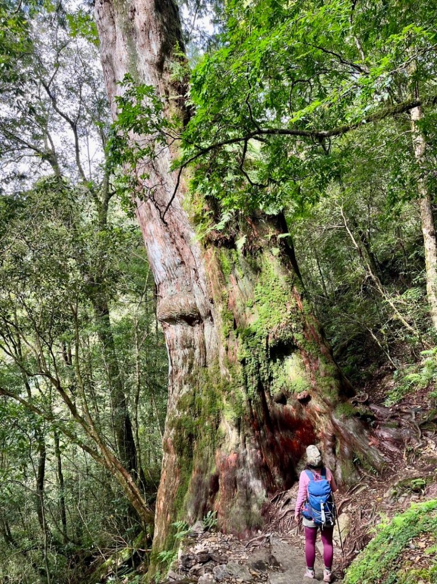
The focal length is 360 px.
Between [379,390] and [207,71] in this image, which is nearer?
[207,71]

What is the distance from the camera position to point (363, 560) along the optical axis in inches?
107

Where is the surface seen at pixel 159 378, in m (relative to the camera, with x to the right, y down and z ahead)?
(-1.67, 2.45, 10.05)

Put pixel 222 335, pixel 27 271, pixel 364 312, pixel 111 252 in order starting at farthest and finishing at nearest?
pixel 364 312 > pixel 111 252 > pixel 27 271 > pixel 222 335

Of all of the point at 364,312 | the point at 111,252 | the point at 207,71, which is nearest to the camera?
the point at 207,71

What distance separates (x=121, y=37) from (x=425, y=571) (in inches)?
309

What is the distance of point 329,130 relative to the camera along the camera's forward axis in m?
3.86

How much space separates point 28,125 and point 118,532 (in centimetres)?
1251

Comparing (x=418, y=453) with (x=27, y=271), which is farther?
(x=27, y=271)

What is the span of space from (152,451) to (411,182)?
11989 mm

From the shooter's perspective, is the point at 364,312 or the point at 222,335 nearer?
the point at 222,335

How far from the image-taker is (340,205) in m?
7.99

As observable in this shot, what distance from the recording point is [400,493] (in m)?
3.67

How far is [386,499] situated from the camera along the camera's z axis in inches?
145

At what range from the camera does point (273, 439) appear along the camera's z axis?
14.8ft

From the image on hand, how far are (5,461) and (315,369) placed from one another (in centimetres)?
808

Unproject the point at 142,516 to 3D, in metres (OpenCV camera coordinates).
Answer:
(-1.25, 3.70, 5.85)

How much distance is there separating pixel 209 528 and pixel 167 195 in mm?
4615

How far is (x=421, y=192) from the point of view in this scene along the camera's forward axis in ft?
21.4

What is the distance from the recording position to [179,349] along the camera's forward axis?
5.29m

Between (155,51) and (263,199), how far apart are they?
3921 mm

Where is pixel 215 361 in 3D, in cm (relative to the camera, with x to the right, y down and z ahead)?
(-5, 98, 498)

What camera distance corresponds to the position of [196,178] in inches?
142
